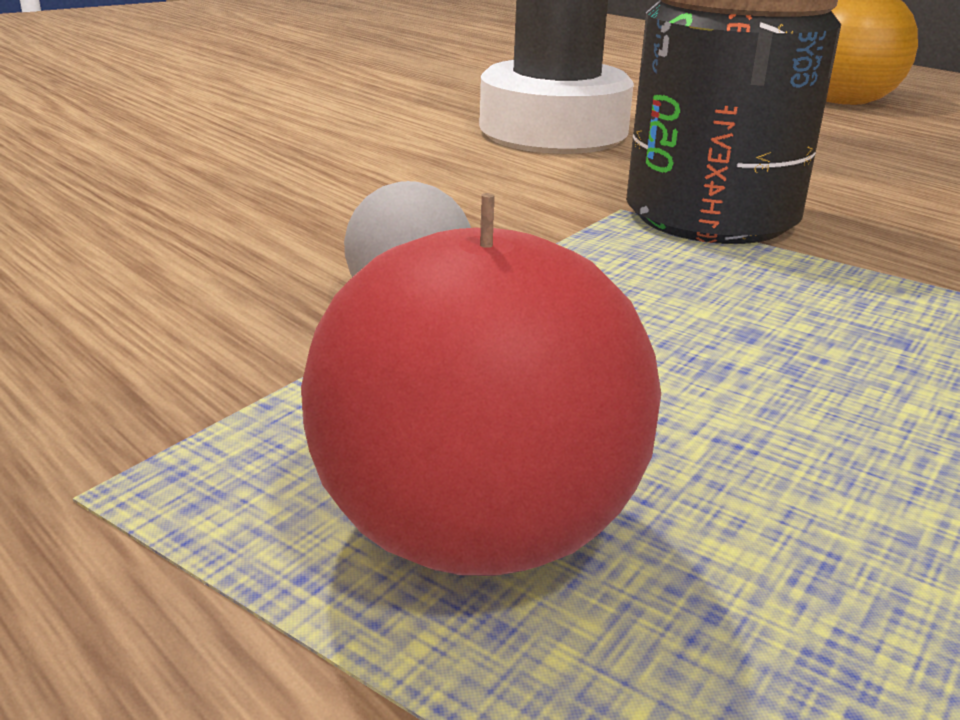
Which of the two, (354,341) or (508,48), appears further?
(508,48)

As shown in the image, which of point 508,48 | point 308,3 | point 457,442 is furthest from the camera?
point 308,3

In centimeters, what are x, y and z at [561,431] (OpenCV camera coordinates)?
(1.4, 1.3, 16.5)

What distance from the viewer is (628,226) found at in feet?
1.307

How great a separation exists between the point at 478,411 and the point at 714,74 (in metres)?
0.236

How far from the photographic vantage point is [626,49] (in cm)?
78.2

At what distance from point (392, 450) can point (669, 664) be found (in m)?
0.069

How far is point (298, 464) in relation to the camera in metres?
0.236

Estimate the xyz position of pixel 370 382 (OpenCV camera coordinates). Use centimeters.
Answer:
(-2.0, 0.4, 16.9)

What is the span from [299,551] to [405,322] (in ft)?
0.221

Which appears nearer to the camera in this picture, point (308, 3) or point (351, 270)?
point (351, 270)

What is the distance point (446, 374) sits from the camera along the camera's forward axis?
0.537ft

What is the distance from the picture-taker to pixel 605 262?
0.362 meters

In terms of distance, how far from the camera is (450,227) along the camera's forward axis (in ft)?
0.971

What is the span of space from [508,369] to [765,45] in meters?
0.234

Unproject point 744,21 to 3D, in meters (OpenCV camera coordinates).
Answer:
(0.096, -0.123, 0.341)

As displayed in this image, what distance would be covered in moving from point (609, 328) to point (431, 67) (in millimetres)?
559

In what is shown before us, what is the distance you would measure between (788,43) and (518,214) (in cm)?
12.8

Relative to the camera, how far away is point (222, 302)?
1.056 ft

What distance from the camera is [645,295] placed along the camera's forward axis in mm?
335

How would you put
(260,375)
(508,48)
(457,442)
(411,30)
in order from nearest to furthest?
(457,442) → (260,375) → (508,48) → (411,30)

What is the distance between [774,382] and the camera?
11.08 inches

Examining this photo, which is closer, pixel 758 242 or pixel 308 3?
pixel 758 242
